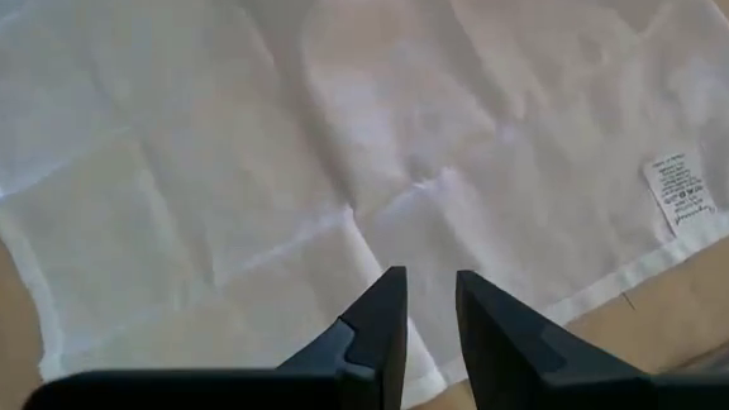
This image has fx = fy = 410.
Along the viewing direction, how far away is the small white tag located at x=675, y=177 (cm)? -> Estimated at 23.3 centimeters.
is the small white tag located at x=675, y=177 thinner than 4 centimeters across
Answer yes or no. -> yes
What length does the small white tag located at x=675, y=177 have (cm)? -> About 4.3 centimeters, I think.
